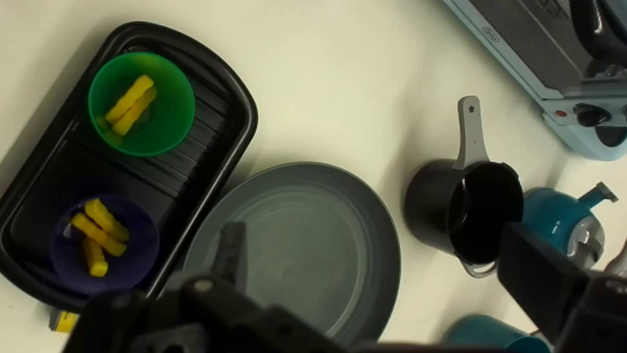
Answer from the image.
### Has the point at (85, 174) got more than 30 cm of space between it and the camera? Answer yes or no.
yes

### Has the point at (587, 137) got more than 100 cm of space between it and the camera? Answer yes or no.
no

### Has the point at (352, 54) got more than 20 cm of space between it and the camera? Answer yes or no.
yes

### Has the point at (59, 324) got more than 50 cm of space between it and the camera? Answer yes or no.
no

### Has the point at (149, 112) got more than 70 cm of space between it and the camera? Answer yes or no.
no

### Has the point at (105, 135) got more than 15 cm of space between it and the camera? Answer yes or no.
yes

